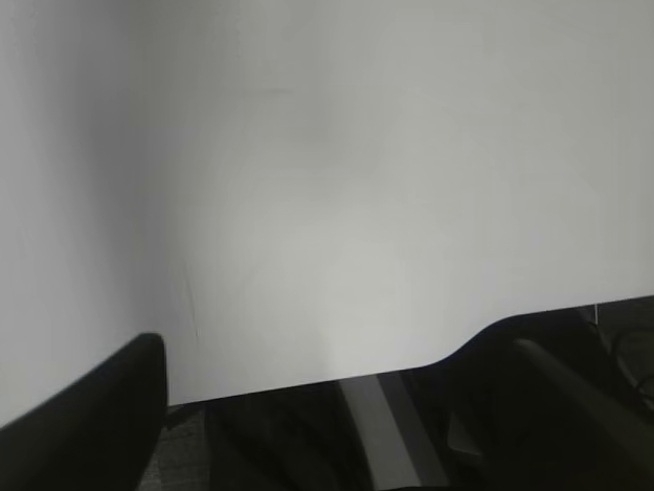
What's the distance from my viewpoint to the spot at (482, 36)?
a) 11.1 inches
b) 3.1 inches
c) 20.8 inches
d) 5.9 inches
Answer: a)
What's the distance between the spot at (514, 263) and the spot at (132, 470)?
a) 4.8 inches
b) 6.9 inches
c) 9.9 inches
Answer: c)
Is the spot at (22, 398) or is the spot at (132, 470) the farther one from the camera?
a) the spot at (132, 470)
b) the spot at (22, 398)
Answer: b)
What's the length of the vector from the spot at (524, 45) to the spot at (463, 384)?
a) 8.2 inches
b) 17.1 inches
Answer: a)
From the camera, how far is the spot at (524, 45)?
a) 11.2 inches
b) 20.3 inches
c) 66.5 inches
d) 36.7 inches
Answer: a)
Tell me how far into the scene the spot at (463, 384) sits, measured from the camera.
a) 13.2 inches
b) 28.3 inches
Answer: a)
